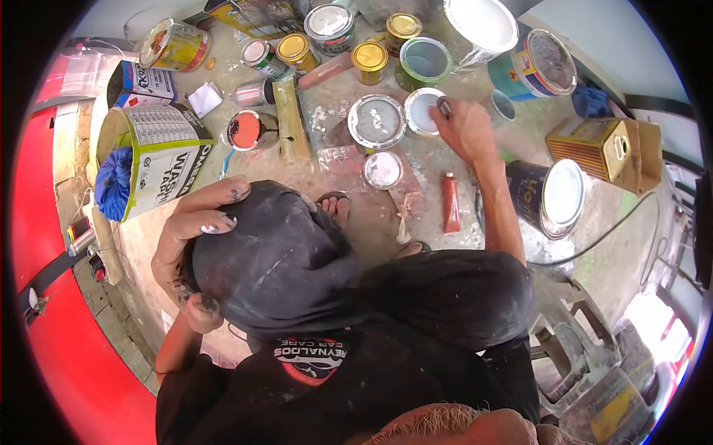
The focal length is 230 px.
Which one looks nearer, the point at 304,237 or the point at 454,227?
the point at 304,237

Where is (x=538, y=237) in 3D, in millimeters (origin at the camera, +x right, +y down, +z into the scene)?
(611, 19, 618)

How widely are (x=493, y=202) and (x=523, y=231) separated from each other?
1.507ft

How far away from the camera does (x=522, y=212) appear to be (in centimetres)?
47.0

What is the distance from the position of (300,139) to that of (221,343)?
1.036 metres

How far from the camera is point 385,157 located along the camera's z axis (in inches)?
21.26

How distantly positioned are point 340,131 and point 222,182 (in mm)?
419

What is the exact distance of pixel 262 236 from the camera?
150mm

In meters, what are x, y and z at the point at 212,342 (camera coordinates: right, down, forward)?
(-0.774, 0.577, 0.893)

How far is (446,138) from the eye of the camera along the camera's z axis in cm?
32.0

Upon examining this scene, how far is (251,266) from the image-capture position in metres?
0.141

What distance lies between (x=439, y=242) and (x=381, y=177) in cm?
25.9

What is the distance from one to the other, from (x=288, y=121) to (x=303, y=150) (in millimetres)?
88

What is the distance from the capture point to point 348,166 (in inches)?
21.98

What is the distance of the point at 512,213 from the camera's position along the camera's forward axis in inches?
11.98

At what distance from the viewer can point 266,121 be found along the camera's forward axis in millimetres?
456

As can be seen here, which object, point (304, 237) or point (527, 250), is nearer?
point (304, 237)

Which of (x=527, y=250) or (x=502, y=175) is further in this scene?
(x=527, y=250)

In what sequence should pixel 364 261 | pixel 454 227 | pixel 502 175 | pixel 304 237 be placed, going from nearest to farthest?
pixel 304 237 < pixel 502 175 < pixel 454 227 < pixel 364 261

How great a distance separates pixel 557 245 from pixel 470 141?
0.702 meters

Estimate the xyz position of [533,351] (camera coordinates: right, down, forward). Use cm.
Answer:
(69.0, 48.4, 63.3)

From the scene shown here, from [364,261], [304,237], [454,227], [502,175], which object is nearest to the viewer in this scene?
[304,237]

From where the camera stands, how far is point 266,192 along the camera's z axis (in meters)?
0.182
